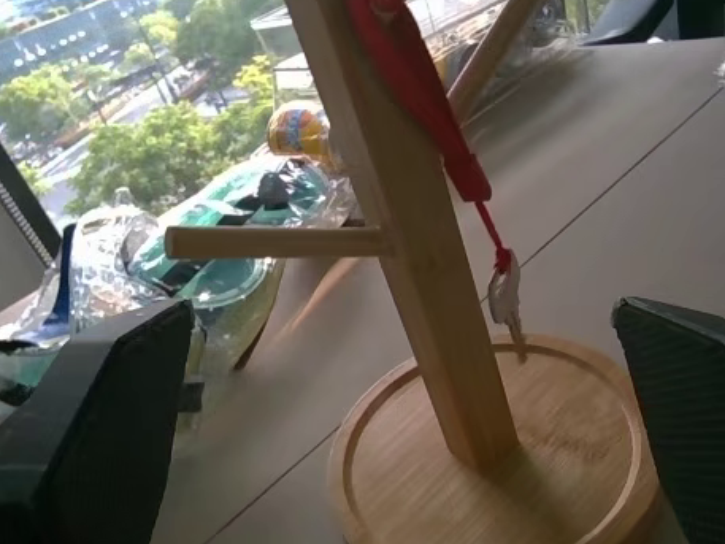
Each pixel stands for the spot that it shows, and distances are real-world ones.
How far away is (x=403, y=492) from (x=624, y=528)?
0.257 feet

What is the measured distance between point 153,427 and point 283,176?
36.1 centimetres

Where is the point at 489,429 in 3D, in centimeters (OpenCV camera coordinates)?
(4.5, 5.6, 22.3)

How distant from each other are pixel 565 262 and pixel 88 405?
0.316 meters

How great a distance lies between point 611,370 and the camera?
247 mm

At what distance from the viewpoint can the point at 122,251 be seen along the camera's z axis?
0.370 metres

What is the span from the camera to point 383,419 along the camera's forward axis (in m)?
0.276

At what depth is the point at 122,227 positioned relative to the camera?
389 mm

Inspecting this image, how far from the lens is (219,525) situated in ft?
0.884

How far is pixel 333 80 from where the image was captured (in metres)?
0.162

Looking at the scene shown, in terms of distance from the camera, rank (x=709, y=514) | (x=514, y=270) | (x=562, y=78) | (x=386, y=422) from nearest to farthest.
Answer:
1. (x=709, y=514)
2. (x=514, y=270)
3. (x=386, y=422)
4. (x=562, y=78)

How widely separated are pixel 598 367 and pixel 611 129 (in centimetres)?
27.8

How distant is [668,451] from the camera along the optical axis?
9.0cm

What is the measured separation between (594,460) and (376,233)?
11.2 cm

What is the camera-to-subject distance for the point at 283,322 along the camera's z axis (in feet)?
1.364

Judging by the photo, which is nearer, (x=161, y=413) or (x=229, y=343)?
(x=161, y=413)

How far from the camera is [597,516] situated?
0.197 metres

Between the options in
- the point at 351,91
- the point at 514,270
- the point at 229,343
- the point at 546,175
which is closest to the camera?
the point at 351,91

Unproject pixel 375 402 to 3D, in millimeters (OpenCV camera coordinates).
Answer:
(6, 59, 284)

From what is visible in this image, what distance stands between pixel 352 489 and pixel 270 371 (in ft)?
0.439

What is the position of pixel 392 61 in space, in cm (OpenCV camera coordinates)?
(0.7, -5.3, 15.8)

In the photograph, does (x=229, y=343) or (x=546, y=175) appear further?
(x=546, y=175)

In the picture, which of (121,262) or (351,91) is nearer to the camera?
(351,91)
